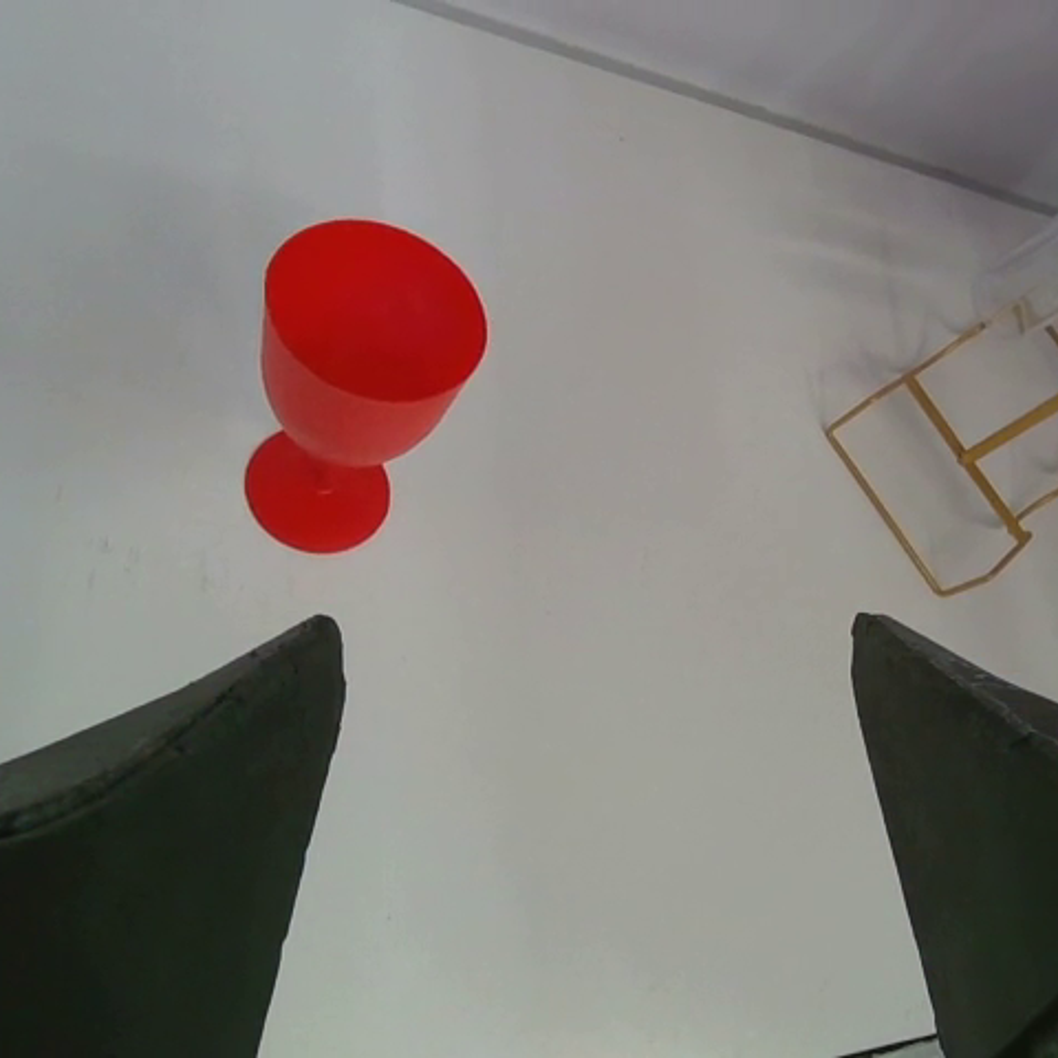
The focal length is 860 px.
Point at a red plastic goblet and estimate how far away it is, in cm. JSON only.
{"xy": [373, 320], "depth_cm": 35.5}
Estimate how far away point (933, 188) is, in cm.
81.6
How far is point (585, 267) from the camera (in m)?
0.593
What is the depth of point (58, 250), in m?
0.444
